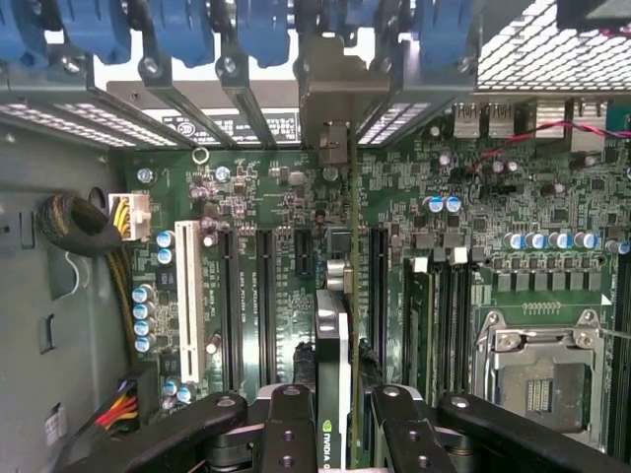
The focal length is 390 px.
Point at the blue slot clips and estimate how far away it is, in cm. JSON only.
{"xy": [267, 30], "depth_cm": 8.7}
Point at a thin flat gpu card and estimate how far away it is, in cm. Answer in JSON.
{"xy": [332, 356], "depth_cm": 13.3}
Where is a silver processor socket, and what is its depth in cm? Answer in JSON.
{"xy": [542, 374], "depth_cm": 22.2}
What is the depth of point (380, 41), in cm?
10.0
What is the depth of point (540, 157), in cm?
21.3
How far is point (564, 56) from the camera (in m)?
0.13
